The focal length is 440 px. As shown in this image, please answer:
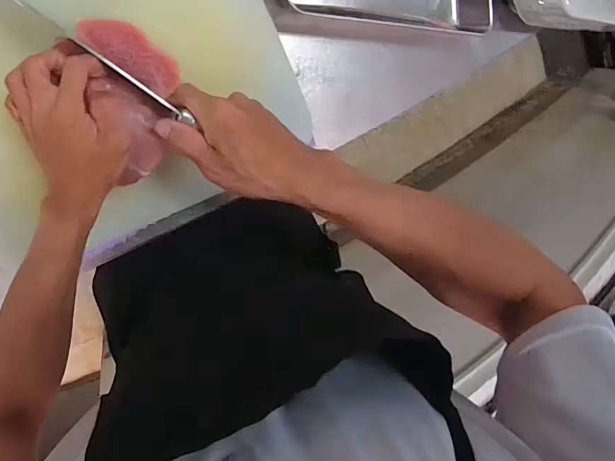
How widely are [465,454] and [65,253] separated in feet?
1.078

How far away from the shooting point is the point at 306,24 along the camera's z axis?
1.571 feet

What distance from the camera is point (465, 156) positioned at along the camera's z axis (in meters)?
1.526

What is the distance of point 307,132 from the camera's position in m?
0.488

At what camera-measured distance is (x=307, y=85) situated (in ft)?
1.640

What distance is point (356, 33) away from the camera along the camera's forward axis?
1.658 feet

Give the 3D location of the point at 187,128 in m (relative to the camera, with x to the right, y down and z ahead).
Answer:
(-0.097, -0.084, 0.340)

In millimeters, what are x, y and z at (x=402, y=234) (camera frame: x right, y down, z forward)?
(72, 4, 325)

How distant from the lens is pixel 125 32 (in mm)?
365

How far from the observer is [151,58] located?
38.3 cm

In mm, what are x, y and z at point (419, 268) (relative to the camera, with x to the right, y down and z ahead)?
(90, 31, 337)

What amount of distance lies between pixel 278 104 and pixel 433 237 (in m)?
0.232

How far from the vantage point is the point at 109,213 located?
17.59 inches

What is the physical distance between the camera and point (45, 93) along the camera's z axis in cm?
27.9
